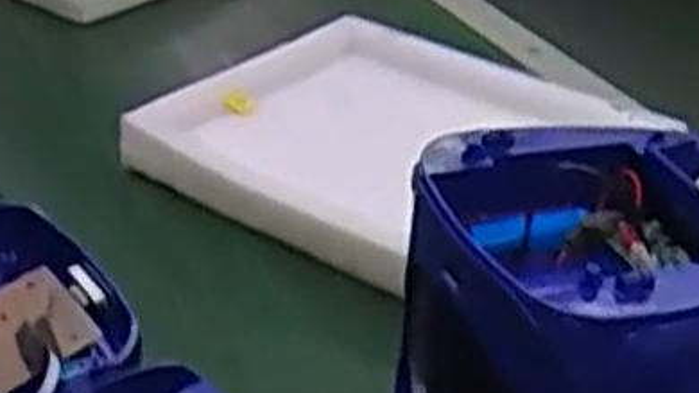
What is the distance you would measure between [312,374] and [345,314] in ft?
0.216

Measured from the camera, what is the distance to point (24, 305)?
2.383 feet

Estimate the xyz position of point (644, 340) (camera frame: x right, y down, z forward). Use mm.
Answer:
(118, 58, 494)

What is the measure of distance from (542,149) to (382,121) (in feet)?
1.767

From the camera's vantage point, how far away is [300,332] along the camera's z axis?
0.862 meters

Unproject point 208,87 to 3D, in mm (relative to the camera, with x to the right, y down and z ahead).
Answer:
(-123, -96, 1102)

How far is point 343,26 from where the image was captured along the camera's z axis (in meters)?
1.137

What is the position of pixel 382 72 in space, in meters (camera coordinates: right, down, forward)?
(0.031, -0.113, 1.138)

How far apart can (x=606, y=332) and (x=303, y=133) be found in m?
0.681

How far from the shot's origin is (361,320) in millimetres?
857

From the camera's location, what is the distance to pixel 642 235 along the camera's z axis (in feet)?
2.002

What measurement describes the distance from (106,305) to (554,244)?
0.912ft

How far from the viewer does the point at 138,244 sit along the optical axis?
997mm

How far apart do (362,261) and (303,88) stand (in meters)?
0.250

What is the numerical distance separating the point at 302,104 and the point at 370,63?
0.241 ft

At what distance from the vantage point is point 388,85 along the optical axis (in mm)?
1139

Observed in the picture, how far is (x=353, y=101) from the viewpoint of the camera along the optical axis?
1.133m

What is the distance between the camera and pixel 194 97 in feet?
3.578
